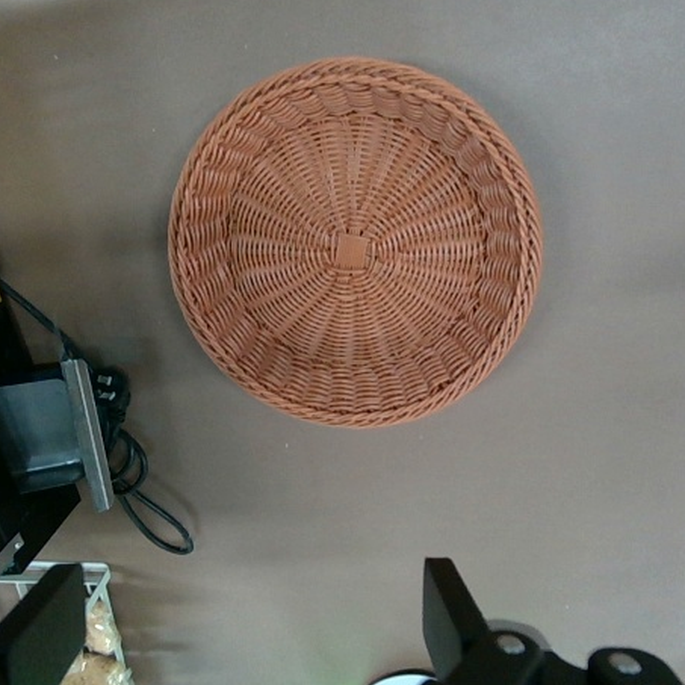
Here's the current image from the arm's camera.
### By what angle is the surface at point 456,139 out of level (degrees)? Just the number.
63

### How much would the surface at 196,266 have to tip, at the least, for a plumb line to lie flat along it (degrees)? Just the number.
31

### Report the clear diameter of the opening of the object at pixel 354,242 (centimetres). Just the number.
27.4

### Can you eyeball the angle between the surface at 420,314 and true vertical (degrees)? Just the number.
88

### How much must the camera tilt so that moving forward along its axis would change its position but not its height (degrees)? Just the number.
68

